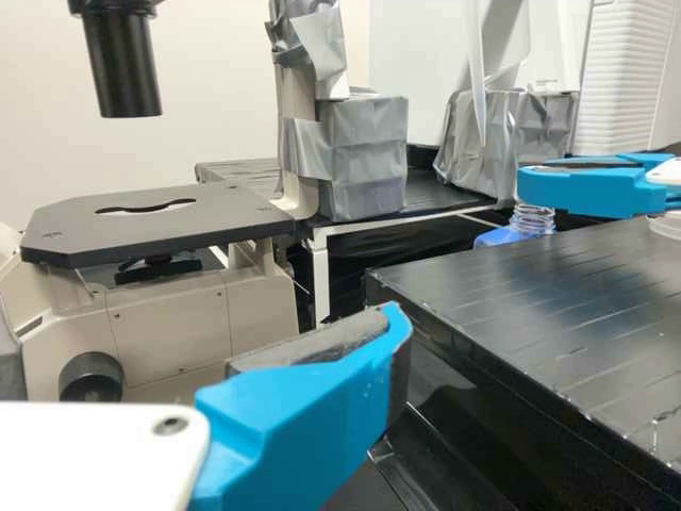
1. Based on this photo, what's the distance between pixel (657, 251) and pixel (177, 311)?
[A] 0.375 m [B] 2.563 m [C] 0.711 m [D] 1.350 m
A
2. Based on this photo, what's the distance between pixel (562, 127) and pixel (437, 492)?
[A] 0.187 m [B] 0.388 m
B
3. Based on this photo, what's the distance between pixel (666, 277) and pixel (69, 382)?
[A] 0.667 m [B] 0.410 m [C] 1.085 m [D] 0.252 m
B
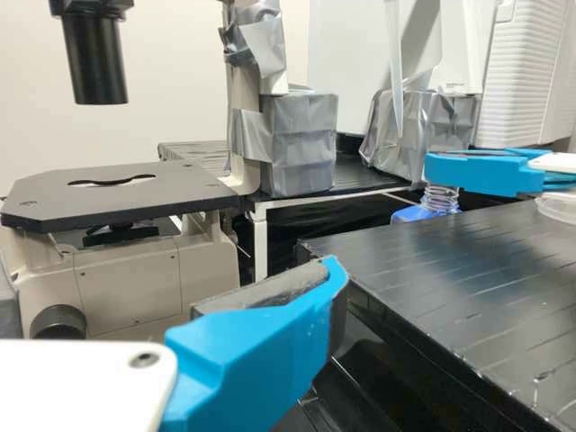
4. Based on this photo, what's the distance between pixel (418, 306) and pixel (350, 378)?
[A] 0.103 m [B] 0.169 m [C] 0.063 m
A
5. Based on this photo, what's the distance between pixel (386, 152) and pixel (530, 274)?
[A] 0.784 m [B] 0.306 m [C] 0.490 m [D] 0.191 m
B
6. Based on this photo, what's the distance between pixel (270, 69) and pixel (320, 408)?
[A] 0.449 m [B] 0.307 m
B
